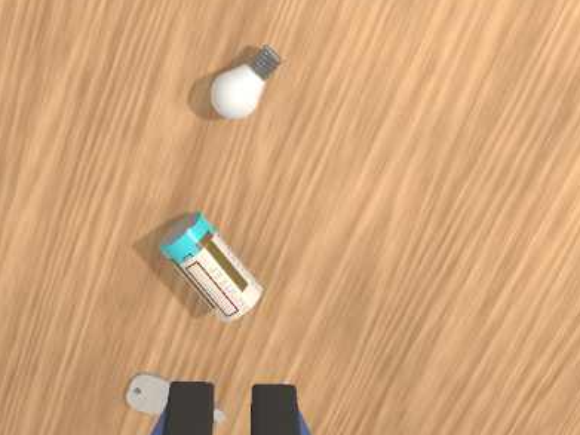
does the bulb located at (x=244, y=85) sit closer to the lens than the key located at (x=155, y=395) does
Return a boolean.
true
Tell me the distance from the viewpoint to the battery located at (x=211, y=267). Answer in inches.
approximately 15.8in
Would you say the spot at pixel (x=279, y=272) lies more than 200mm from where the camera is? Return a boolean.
true
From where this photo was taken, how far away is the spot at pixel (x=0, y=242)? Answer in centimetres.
approximately 41.8cm
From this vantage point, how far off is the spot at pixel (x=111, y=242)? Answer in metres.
approximately 0.421m
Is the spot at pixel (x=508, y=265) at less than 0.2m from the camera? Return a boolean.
false
